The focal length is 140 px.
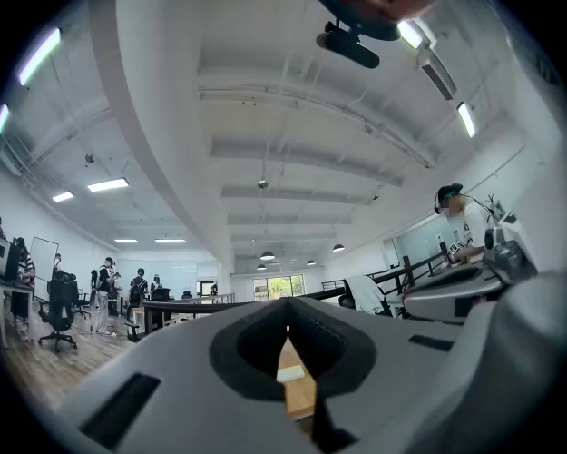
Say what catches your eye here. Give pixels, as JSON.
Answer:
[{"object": "case", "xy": [290, 370]}]

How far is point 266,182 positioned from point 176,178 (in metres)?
1.433

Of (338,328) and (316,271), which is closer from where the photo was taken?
(338,328)

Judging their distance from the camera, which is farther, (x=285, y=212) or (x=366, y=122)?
(x=285, y=212)

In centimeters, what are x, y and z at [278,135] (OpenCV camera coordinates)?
(-10.8, -175.2, 234.4)

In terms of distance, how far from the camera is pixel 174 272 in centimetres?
417.1

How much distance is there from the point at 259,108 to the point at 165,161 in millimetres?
1694

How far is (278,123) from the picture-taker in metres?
2.117

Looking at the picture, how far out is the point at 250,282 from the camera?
18.023 feet

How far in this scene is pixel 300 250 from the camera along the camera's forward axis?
629.3cm

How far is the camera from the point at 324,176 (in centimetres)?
354.8

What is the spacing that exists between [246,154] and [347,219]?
4.915 m

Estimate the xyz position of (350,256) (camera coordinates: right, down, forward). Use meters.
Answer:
(2.951, 1.300, 5.583)

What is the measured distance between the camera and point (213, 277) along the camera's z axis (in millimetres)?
4695

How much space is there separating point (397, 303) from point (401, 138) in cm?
316.0

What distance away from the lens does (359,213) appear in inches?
214.59

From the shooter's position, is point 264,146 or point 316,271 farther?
point 316,271

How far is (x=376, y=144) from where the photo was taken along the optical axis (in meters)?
2.544
